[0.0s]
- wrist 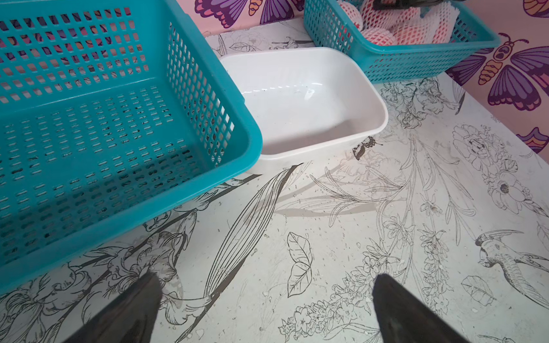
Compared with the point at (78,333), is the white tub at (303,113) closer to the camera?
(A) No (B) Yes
A
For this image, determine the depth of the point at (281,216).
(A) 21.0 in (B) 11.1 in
B
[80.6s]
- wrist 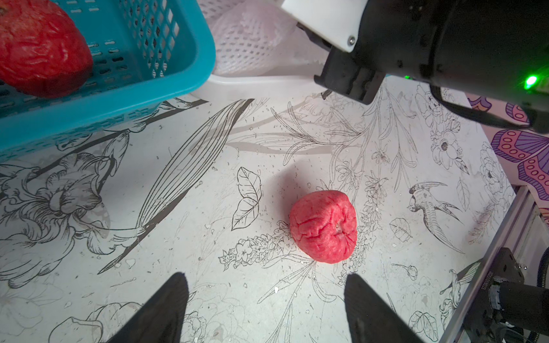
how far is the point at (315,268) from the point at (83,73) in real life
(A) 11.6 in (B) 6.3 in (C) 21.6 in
A
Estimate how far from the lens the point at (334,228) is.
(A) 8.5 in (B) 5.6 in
A
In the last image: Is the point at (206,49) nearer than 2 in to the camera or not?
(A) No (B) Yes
A
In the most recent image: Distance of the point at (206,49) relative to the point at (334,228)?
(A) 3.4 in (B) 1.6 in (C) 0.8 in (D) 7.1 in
D
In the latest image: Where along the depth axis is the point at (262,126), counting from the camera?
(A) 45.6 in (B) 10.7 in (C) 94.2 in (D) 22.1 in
B
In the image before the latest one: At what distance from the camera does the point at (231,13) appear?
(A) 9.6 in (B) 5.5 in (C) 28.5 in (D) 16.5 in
D
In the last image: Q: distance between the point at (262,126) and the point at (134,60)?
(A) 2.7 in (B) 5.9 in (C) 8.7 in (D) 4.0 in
B
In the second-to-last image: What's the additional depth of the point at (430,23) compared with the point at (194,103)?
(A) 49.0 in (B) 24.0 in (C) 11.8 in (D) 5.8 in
D
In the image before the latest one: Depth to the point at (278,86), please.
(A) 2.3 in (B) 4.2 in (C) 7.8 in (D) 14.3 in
D
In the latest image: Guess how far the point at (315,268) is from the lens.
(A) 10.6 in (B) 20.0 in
A
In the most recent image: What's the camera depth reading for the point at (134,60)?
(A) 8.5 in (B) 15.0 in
A
